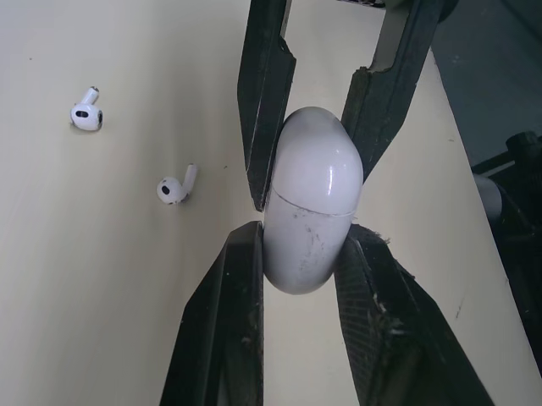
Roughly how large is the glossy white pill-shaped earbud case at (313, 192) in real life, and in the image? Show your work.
Actual size ≈ 4.7 cm
Edges: (293, 293), (330, 113)
Size in pixels = sqrt((330 - 293)^2 + (293 - 113)^2) = 184 px
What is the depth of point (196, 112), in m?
0.225
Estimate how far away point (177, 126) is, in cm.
21.9
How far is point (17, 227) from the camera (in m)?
0.178
